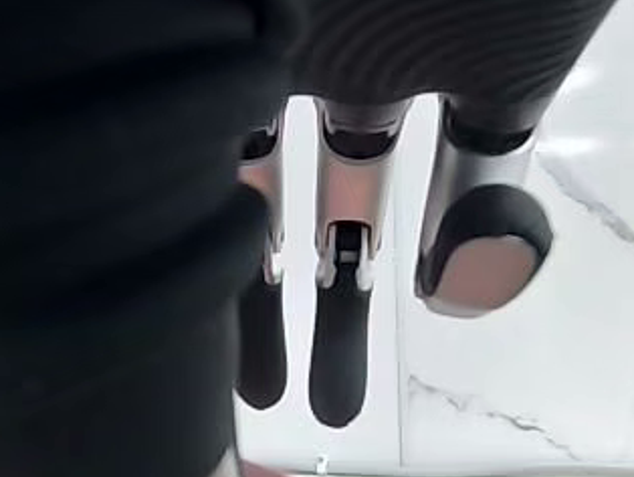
The distance between the lens and the surface at (574, 73) is 16.0 in.
The image puts the surface at (584, 87) at a depth of 15.9 in.
Comparing the surface at (503, 391) and the surface at (277, 73), the smaller distance from the camera belongs to the surface at (277, 73).
The distance from the camera to the surface at (477, 330) comes out to 15.5 in.
